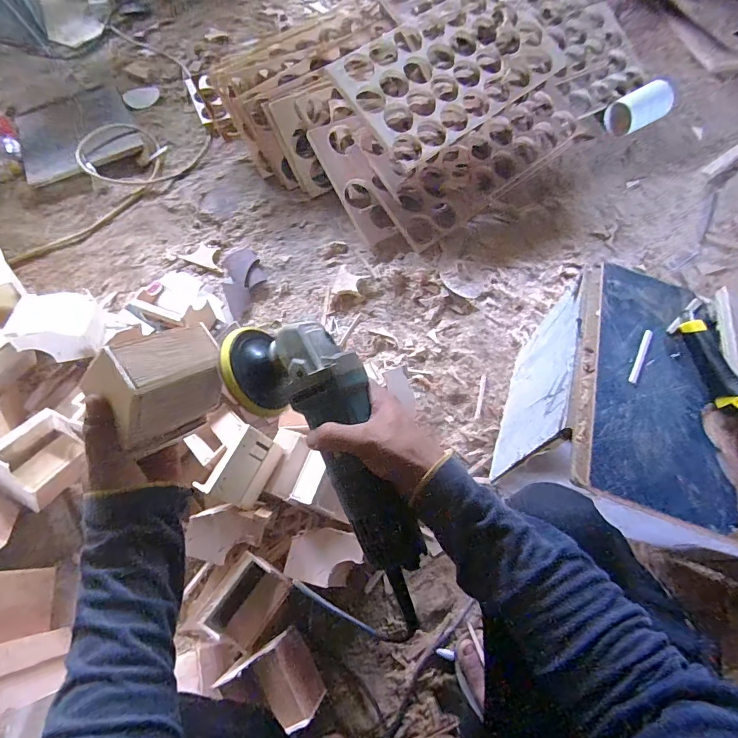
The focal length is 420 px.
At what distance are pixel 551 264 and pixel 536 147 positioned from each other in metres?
0.308

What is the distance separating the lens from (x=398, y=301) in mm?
854

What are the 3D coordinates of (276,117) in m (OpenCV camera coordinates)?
(-0.202, -0.550, 0.913)

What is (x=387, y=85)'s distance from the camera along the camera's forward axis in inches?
40.00

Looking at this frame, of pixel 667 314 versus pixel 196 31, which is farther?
pixel 196 31

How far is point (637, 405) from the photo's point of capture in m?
0.484

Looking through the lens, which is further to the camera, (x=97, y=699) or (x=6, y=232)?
(x=6, y=232)

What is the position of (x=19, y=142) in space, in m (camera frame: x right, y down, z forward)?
(-0.868, -0.562, 1.036)

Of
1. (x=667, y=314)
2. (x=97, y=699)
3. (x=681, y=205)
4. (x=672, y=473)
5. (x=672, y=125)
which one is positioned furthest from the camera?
(x=672, y=125)

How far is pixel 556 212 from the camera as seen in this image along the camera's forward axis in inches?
39.84

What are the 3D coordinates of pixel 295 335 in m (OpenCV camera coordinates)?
(-0.067, -0.031, 0.380)

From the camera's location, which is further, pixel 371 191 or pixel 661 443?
pixel 371 191

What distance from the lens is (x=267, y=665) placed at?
1.751 feet

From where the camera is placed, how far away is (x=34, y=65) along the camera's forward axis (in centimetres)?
117.4

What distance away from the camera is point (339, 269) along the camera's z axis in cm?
87.9

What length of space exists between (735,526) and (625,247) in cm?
73.1

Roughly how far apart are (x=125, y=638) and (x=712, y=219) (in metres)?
1.303

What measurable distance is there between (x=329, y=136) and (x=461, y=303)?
47.3 cm

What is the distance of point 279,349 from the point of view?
388 millimetres

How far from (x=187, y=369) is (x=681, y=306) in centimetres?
62.6

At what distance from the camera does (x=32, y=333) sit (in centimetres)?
65.8

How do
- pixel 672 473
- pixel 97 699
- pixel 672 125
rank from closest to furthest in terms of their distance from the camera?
pixel 97 699, pixel 672 473, pixel 672 125

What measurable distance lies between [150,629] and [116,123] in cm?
118.5
